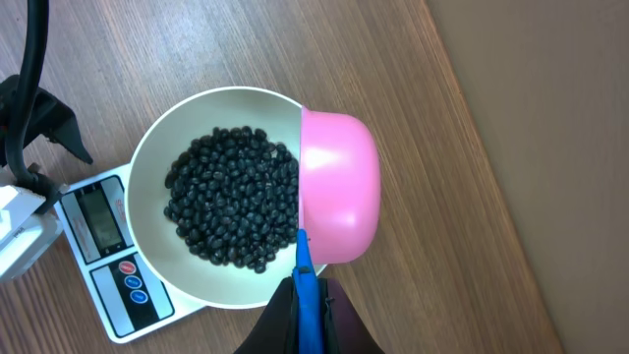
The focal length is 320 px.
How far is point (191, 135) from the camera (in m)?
0.272
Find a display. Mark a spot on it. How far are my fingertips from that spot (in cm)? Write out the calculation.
Where the fingertips would meet: pixel (310, 293), depth ~ 9.5 cm
Display: pixel (101, 224), depth ~ 28.8 cm
Forward = object depth - fingertip depth = 28.8 - 9.5 = 19.3 cm
Right of the fingertips ~ -19.1 cm
Down from the fingertips ~ 0.9 cm
Straight-line distance = sqrt(forward**2 + right**2 + down**2) = sqrt(19.3**2 + (-19.1)**2 + 0.9**2) = 27.2 cm
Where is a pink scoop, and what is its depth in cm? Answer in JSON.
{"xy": [350, 209], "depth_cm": 13.2}
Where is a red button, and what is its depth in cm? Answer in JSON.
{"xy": [125, 265], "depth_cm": 28.9}
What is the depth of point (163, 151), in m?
0.254
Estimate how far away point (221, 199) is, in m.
0.279
